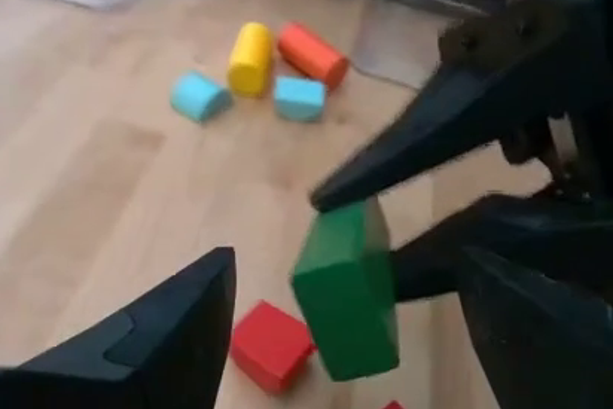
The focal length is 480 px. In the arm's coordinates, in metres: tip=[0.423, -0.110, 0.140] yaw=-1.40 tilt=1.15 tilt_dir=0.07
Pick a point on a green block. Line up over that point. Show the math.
Green block: at (347, 290)
Going straight down, the gripper lands at: (343, 274)
Gap right in the picture: about -0.003 m
Gap up in the picture: about -0.013 m
Picture right, in the arm's axes = (cos(yaw), sin(yaw)) = (cos(-1.40), sin(-1.40)) = (0.170, -0.985)
Picture up, in the arm's axes = (-sin(yaw), cos(yaw)) = (0.985, 0.170)
Move = gap right * picture right + gap up * picture up = -0.003 * (0.170, -0.985) + (-0.013) * (0.985, 0.170) = (-0.013, 0.001) m
Target = tip + move = (0.423, -0.110) + (-0.013, 0.001) = (0.410, -0.109) m
Length of the move = sqrt((-0.013)^2 + 0.001^2) = 0.013 m
Already lined up (within 0.02 m)? 0.013 < 0.02, so yes
